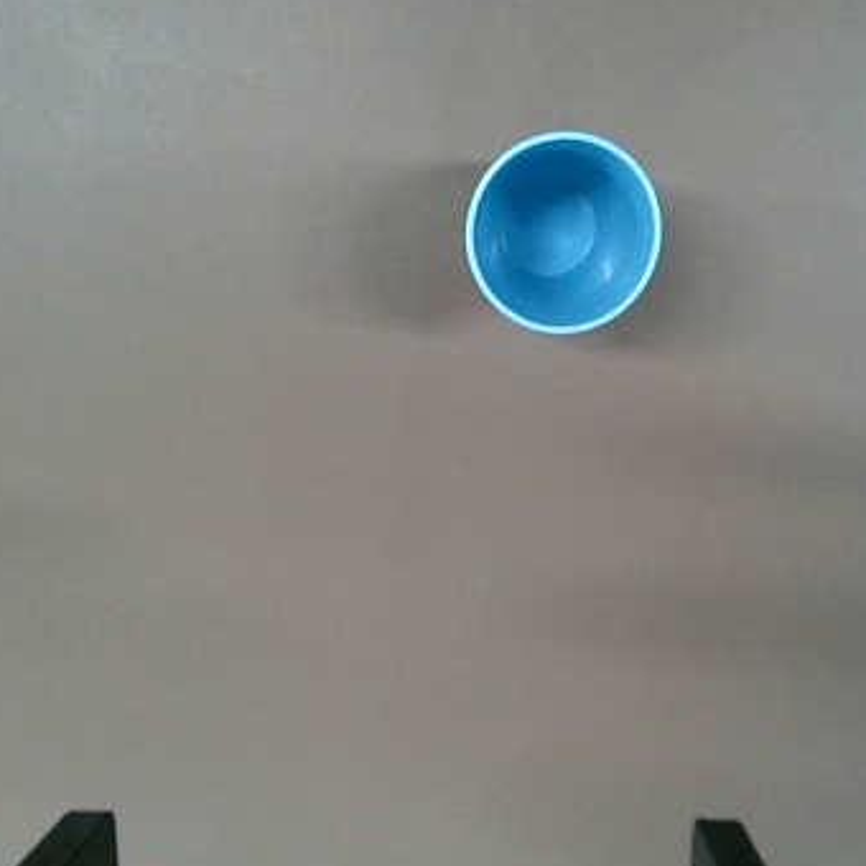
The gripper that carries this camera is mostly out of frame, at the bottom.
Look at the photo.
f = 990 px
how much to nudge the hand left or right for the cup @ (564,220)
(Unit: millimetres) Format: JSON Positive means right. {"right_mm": 57}
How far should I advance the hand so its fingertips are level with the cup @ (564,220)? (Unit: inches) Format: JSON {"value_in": 14}
